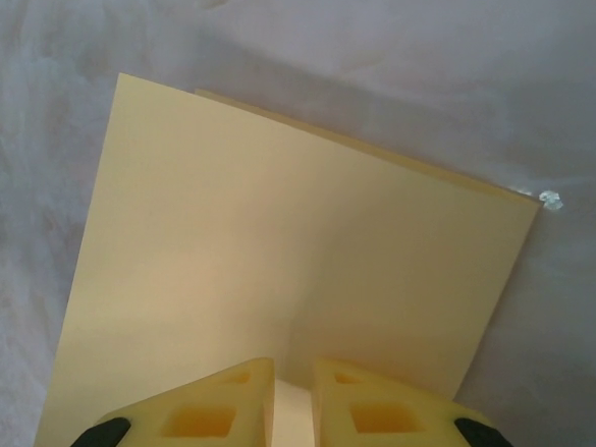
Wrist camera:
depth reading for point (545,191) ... 2.7 inches
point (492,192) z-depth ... 2.9 inches
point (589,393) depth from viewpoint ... 2.7 inches
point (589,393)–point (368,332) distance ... 1.6 inches
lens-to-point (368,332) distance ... 3.4 inches
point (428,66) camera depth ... 3.1 inches
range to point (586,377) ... 2.7 inches
